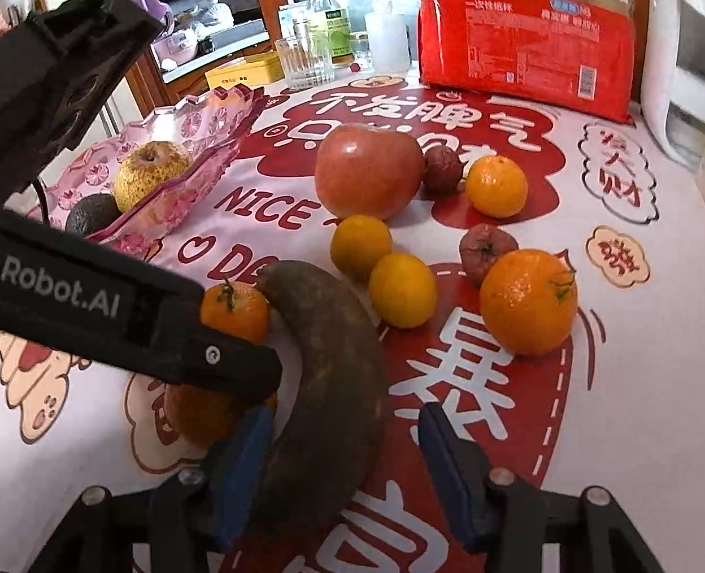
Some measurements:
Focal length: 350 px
the browned banana near x=327, y=399 depth from viewpoint = 0.112m.
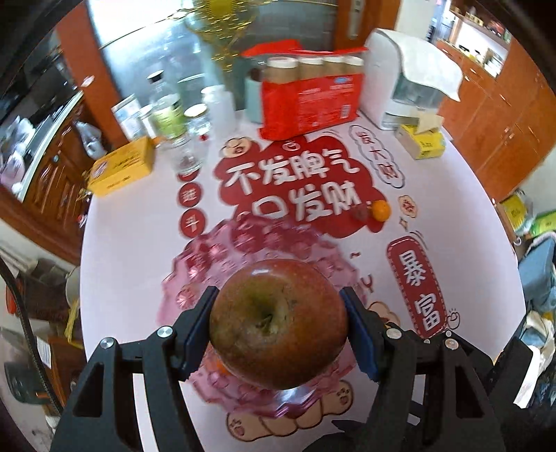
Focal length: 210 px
the bottles near x=166, y=111 depth from viewpoint = 0.374m.
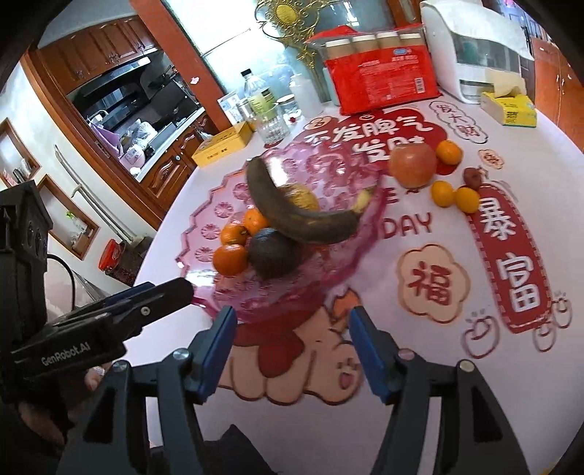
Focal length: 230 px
the dark avocado near x=272, y=252 depth from viewpoint = 0.235m.
